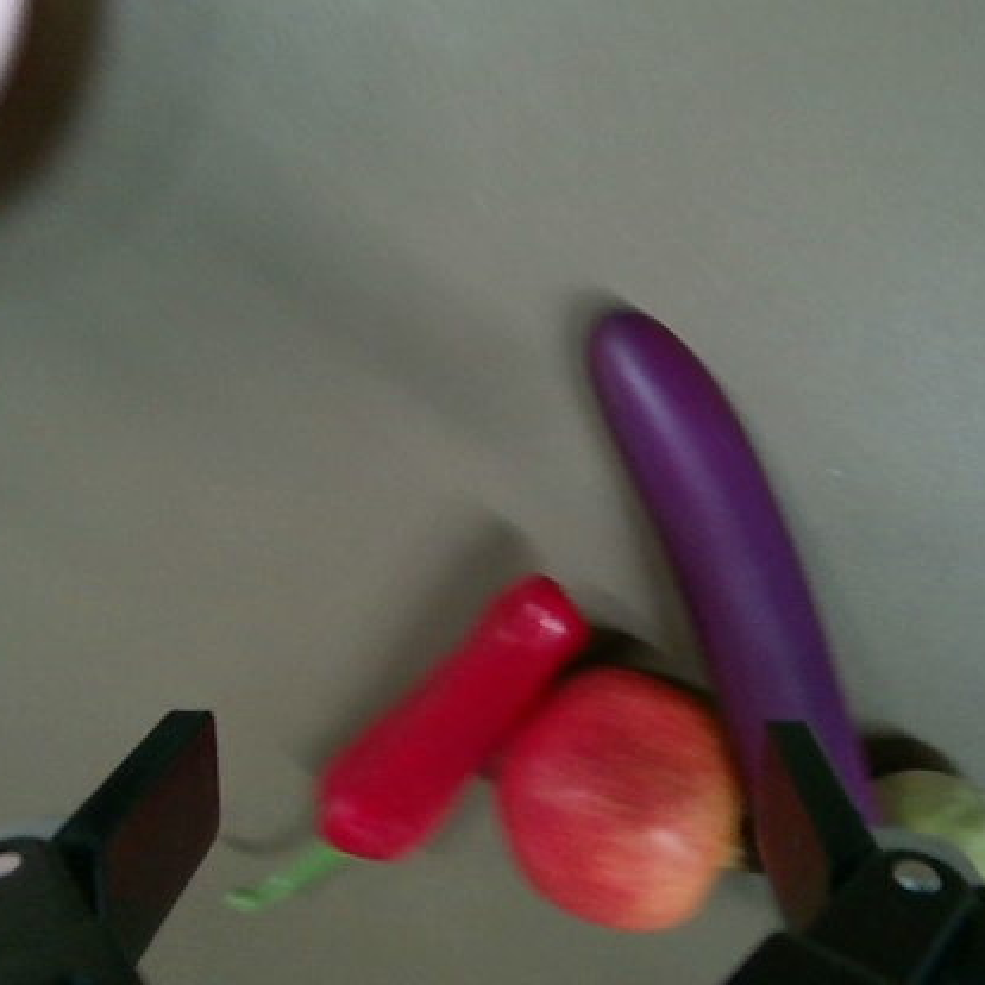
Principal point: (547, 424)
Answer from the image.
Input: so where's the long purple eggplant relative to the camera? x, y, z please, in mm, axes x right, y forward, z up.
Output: (42, 267, -10)
